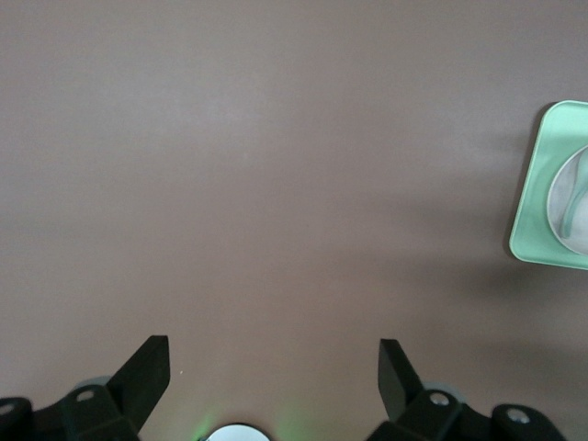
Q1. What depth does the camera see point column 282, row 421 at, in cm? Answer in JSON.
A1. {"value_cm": 69.6}

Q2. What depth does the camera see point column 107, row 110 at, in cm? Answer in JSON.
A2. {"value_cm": 59.1}

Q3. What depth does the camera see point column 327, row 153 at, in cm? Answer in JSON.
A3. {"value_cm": 59.2}

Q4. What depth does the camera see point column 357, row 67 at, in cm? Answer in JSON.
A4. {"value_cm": 56.4}

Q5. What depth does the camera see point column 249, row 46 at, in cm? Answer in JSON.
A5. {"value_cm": 56.4}

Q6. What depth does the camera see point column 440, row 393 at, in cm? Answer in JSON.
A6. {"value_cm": 10.6}

